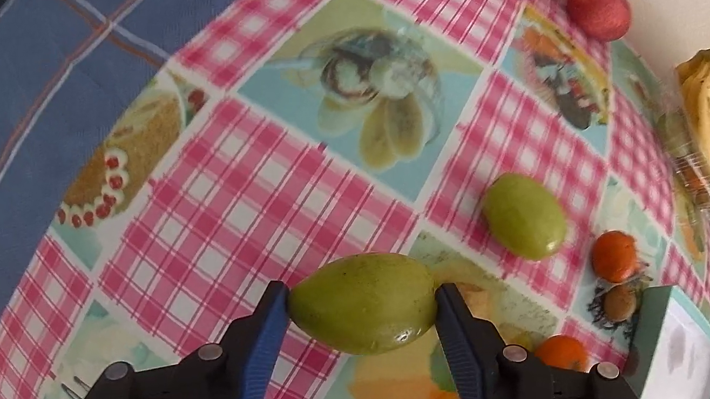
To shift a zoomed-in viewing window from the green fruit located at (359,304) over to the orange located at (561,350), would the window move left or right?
right

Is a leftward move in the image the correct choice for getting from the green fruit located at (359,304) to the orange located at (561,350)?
no

